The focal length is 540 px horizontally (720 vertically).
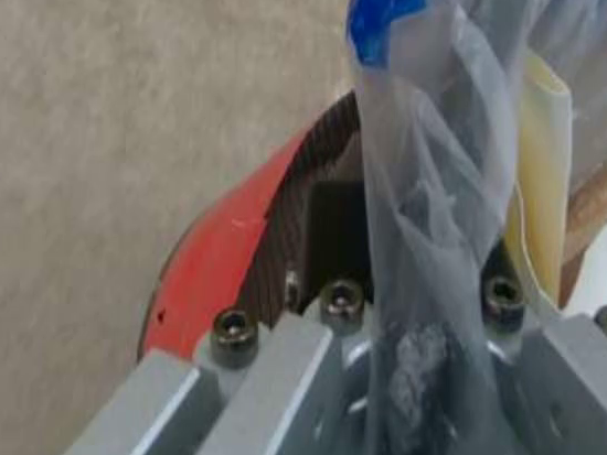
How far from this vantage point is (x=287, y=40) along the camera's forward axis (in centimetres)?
53.2

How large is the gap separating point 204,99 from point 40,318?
189mm

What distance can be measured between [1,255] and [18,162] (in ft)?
0.182

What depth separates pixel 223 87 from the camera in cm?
49.7

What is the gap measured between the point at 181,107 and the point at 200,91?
0.021 meters

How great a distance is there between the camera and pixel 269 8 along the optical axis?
53.3 centimetres

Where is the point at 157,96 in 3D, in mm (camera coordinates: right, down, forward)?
(-127, -87, 475)

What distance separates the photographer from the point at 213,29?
506mm

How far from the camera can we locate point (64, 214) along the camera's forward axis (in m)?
0.429

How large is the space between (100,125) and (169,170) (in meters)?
0.061

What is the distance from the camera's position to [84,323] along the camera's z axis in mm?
417

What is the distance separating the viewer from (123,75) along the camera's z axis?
18.43 inches

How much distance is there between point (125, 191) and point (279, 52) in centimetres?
18.0

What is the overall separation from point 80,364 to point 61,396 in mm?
20

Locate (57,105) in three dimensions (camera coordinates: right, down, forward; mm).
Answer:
(-198, -75, 444)

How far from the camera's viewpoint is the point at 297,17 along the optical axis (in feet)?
1.778

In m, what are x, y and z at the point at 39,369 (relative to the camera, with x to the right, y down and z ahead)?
(-0.187, 0.075, 0.401)

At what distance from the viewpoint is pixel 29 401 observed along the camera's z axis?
0.395 m
